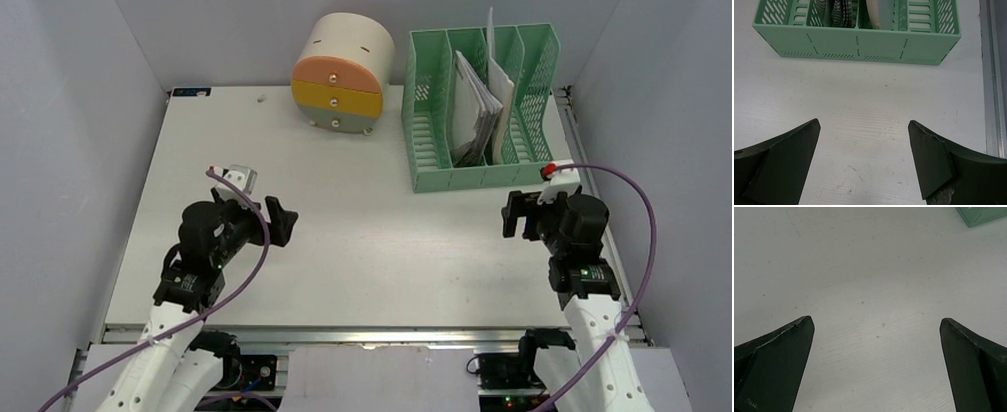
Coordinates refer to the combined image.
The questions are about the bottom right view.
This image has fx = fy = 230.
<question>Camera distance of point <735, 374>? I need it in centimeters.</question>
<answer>7.7</answer>
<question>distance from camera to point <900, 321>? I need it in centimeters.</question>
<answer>35.0</answer>
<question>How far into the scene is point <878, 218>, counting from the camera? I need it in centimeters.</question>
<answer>40.2</answer>
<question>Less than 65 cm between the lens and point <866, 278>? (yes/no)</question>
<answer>Yes.</answer>
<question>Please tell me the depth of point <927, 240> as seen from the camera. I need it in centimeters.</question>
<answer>40.4</answer>
